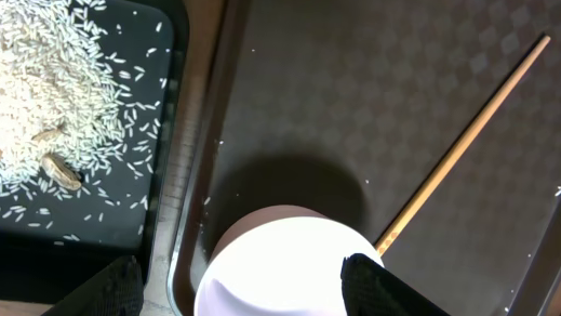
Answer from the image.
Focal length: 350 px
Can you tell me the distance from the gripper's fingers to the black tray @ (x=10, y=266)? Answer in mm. 190 millimetres.
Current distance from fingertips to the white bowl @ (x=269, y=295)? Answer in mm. 180 millimetres.
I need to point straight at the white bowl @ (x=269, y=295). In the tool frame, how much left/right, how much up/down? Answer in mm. Right by 23 millimetres, down by 138 millimetres.
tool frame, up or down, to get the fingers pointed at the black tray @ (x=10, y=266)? Down.
